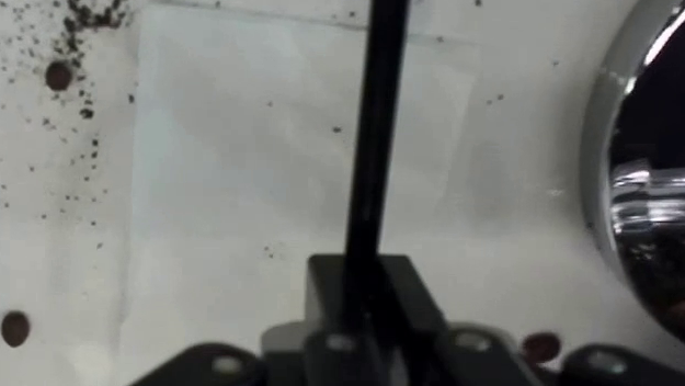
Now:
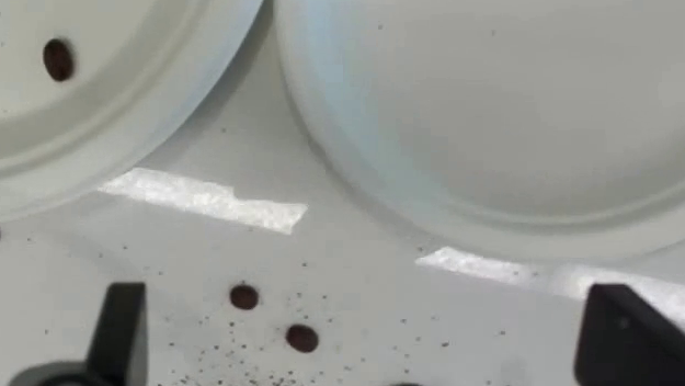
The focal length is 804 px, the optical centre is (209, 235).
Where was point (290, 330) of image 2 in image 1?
out of view
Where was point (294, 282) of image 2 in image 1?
out of view
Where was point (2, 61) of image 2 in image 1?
out of view
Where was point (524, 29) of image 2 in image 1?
out of view
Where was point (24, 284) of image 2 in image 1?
out of view
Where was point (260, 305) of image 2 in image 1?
out of view
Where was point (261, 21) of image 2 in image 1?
out of view
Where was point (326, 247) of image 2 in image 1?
out of view
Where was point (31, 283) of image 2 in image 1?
out of view
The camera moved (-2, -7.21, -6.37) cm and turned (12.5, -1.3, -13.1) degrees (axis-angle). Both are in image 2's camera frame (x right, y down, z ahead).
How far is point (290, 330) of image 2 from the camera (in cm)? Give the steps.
Match in image 1: out of view, so can't triangulate
Depth by eye: about 25.5 cm
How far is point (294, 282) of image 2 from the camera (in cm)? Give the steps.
Match in image 1: out of view, so can't triangulate
Depth by eye: about 25.2 cm
